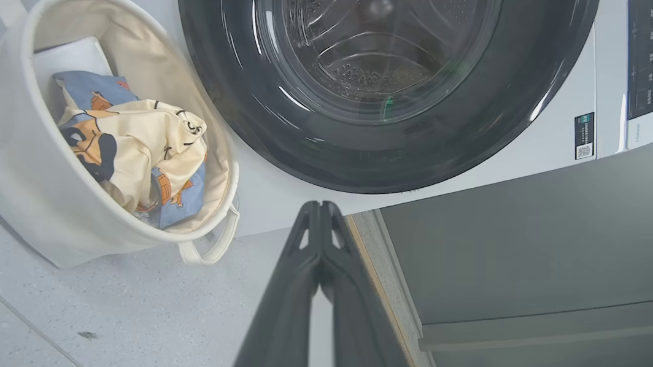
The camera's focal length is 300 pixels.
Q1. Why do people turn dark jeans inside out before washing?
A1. It helps reduce fading and wear on the outer side of the fabric.

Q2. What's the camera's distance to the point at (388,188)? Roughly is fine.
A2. 450 mm

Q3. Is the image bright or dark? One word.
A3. Bright

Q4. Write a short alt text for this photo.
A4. A gripper points toward a front-loading washing machine with a fabric laundry basket beside it.

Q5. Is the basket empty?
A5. No, it has some crumpled printed fabric in it.

